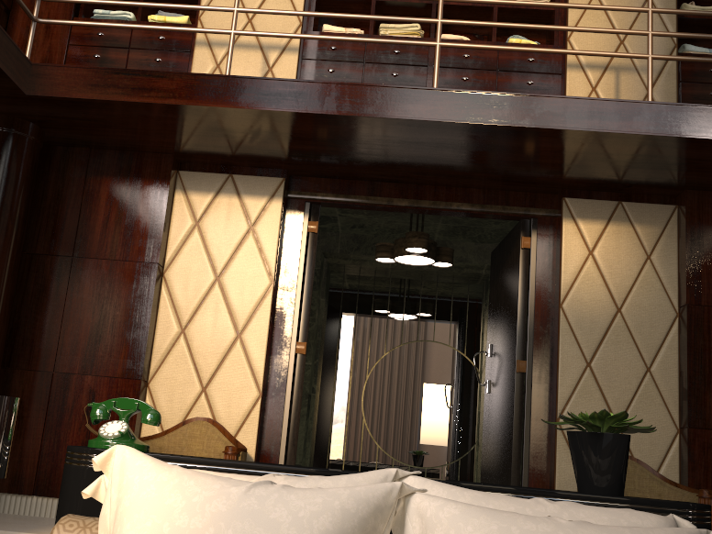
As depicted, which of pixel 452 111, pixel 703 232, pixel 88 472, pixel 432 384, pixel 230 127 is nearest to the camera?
pixel 88 472

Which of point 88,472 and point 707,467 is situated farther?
point 707,467

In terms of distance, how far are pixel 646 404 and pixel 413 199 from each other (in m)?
1.60

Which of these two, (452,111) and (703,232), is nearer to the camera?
(452,111)

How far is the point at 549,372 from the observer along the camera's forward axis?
4286 mm

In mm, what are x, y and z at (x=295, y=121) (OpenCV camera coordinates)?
(-283, -682, 3812)

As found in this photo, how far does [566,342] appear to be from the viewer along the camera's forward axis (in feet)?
13.7

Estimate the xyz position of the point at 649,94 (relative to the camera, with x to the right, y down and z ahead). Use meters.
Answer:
(1.33, -0.79, 3.74)

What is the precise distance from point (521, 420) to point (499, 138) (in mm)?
1493

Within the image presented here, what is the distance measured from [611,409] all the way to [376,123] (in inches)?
72.8

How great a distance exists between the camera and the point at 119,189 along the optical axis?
433 centimetres

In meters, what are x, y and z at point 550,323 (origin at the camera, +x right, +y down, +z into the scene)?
(1.03, 0.30, 4.34)

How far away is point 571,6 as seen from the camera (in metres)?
3.85

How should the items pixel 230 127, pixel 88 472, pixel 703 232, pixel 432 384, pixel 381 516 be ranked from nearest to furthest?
pixel 381 516, pixel 88 472, pixel 230 127, pixel 703 232, pixel 432 384

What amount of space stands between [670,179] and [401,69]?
157 centimetres

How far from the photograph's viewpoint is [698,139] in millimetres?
3648

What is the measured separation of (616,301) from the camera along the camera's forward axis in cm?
423

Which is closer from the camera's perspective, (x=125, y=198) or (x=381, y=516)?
(x=381, y=516)

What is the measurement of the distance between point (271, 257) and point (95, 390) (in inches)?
44.2

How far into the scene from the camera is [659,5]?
15.1ft

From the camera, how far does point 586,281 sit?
4.26 m

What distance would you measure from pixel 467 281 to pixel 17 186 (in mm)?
3406

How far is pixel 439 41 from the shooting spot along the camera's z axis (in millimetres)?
3820
